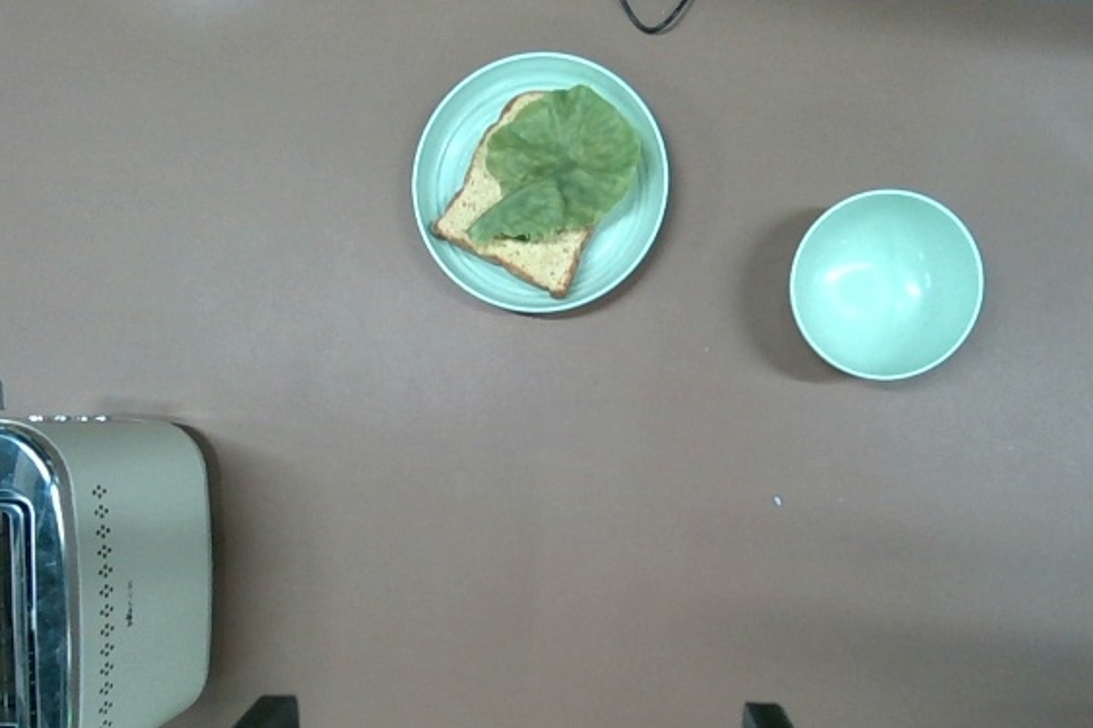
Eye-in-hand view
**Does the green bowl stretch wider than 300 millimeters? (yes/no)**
No

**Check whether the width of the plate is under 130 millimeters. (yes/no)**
No

